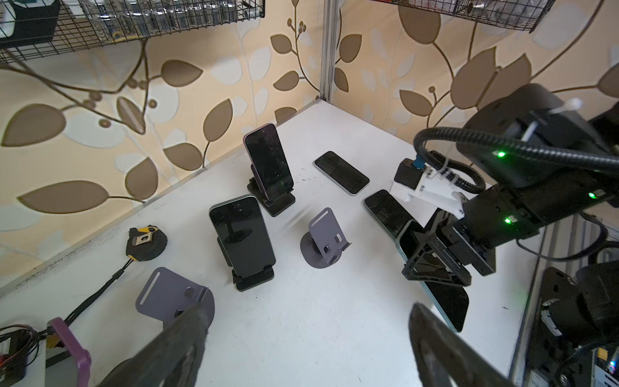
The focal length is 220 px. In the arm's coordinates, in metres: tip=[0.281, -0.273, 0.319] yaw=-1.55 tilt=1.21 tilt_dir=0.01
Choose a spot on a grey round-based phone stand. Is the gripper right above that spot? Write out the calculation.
Grey round-based phone stand: at (323, 241)
Going straight down, the gripper lands at: (305, 380)
Gap right in the picture ≈ 0.033 m
Gap up in the picture ≈ 0.176 m
Picture right, in the arm's axes = (cos(yaw), sin(yaw)) = (cos(-1.55), sin(-1.55)) = (0.021, -1.000)
Picture up, in the arm's axes = (-sin(yaw), cos(yaw)) = (1.000, 0.021)
Move = gap right × picture right + gap up × picture up = 0.033 × (0.021, -1.000) + 0.176 × (1.000, 0.021) = (0.177, -0.029) m
Target = tip + move = (0.281, -0.273) + (0.177, -0.029) = (0.458, -0.302) m
Length of the move = √(0.177² + (-0.029)²) = 0.179 m
Lined up (within 0.02 m)? 0.179 ≥ 0.02, so no
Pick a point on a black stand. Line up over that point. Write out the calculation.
Black stand: at (246, 282)
Going straight down, the gripper lands at: (305, 380)
Gap right in the picture ≈ -0.108 m
Gap up in the picture ≈ 0.131 m
Picture right, in the arm's axes = (cos(yaw), sin(yaw)) = (cos(-1.55), sin(-1.55)) = (0.021, -1.000)
Picture up, in the arm's axes = (-sin(yaw), cos(yaw)) = (1.000, 0.021)
Move = gap right × picture right + gap up × picture up = -0.108 × (0.021, -1.000) + 0.131 × (1.000, 0.021) = (0.129, 0.111) m
Target = tip + move = (0.281, -0.273) + (0.129, 0.111) = (0.410, -0.162) m
Length of the move = √(0.129² + 0.111²) = 0.170 m
Lined up to begin with (within 0.02 m)? 0.170 ≥ 0.02, so no
